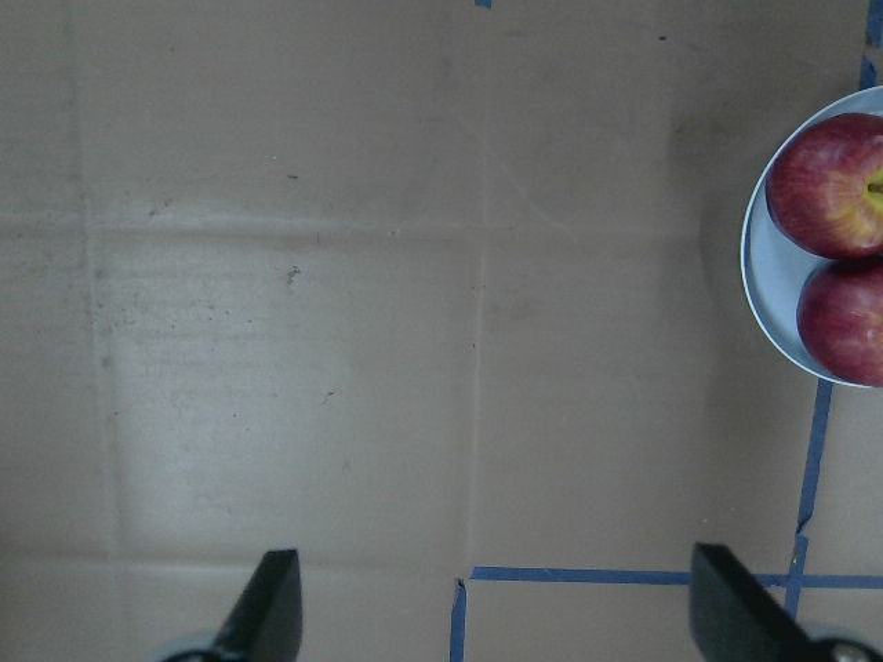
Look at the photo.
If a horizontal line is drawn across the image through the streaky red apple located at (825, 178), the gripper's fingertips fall below it.
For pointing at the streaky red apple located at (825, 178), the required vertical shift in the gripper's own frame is up.
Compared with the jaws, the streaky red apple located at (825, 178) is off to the right.
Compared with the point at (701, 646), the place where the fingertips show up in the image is higher.
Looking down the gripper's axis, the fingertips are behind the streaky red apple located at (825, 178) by 18 cm.
